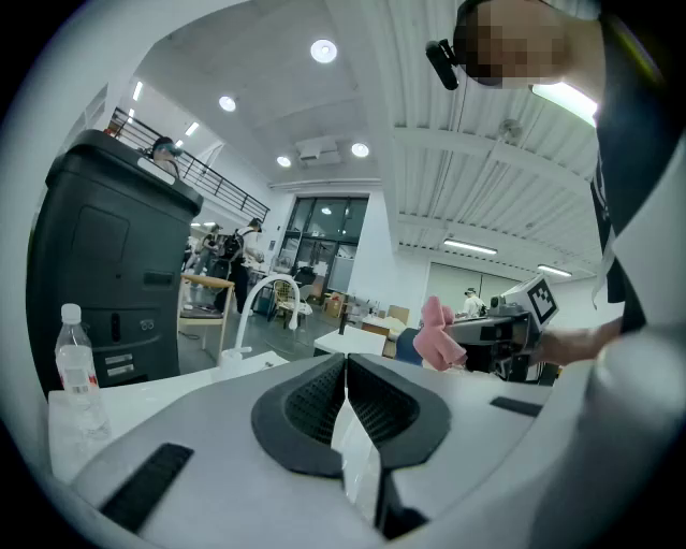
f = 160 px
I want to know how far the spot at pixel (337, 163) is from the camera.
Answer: Around 4.73 meters.
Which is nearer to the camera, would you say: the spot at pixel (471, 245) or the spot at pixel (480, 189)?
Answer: The spot at pixel (480, 189).
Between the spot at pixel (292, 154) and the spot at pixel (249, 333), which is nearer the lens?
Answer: The spot at pixel (249, 333).
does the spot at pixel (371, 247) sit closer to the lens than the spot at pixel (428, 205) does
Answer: No.
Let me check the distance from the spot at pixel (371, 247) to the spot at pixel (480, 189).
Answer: Around 3.72 meters.
